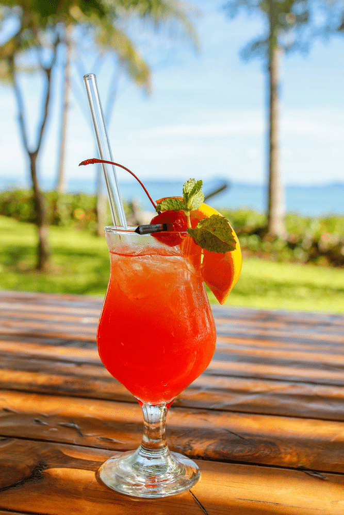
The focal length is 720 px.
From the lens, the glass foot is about 46.0 cm away.
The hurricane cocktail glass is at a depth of 46.4 cm.
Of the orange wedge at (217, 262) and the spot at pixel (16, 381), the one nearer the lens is the orange wedge at (217, 262).
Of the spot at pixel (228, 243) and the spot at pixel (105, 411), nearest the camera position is the spot at pixel (228, 243).
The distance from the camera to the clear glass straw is 53.9 cm.
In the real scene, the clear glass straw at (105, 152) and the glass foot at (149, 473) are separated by 23.5 cm, point to point.
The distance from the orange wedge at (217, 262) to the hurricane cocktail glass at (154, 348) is 7.7 cm.
